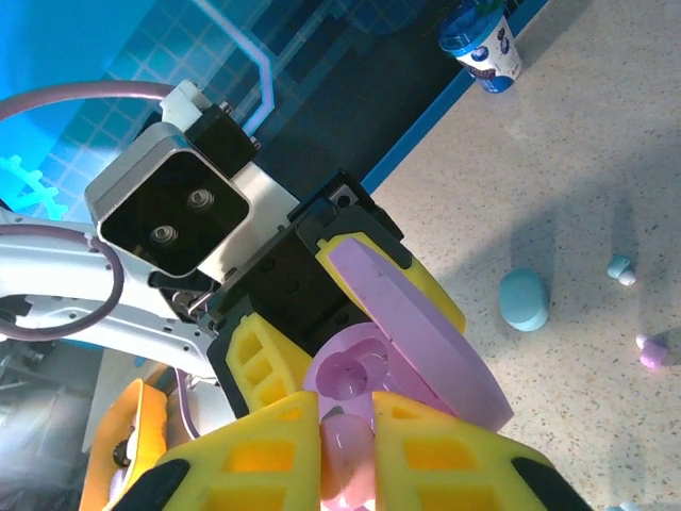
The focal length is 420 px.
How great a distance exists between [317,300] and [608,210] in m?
0.344

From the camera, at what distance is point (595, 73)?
0.495 metres

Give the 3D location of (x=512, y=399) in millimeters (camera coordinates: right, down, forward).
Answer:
(151, 124, 367)

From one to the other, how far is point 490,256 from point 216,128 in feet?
1.263

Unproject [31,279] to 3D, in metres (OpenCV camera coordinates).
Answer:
(-0.241, 0.015, 0.320)

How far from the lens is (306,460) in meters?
0.063

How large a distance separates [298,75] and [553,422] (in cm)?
57.9

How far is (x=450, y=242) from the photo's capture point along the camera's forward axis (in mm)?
521

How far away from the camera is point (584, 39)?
539 millimetres

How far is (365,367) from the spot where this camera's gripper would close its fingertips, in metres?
0.031

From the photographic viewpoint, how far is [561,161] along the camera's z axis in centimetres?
46.4

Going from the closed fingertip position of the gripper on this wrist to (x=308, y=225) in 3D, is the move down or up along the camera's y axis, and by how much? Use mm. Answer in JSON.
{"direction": "up", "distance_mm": 48}

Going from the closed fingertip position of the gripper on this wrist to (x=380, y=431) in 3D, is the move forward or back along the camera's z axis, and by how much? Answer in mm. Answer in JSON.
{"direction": "back", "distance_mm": 22}

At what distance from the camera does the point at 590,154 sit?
1.450 ft

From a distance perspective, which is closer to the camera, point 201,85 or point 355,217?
point 355,217

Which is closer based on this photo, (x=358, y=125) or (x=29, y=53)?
(x=29, y=53)

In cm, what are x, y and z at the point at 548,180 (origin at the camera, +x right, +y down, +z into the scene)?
(23.1, -8.9, 46.3)

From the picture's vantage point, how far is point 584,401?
0.327m

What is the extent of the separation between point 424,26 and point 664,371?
23.78 inches

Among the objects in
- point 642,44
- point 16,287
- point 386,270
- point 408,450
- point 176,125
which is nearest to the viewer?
point 408,450

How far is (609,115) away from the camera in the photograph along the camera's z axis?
0.451m

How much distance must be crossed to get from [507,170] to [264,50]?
0.394 metres

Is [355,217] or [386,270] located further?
[355,217]

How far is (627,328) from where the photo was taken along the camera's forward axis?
1.091 feet

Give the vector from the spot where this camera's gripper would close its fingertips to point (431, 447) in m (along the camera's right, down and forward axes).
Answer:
(0.014, -0.002, -0.022)

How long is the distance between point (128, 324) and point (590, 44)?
2.079 ft

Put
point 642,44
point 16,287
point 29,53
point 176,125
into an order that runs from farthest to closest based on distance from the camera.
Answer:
1. point 29,53
2. point 642,44
3. point 16,287
4. point 176,125
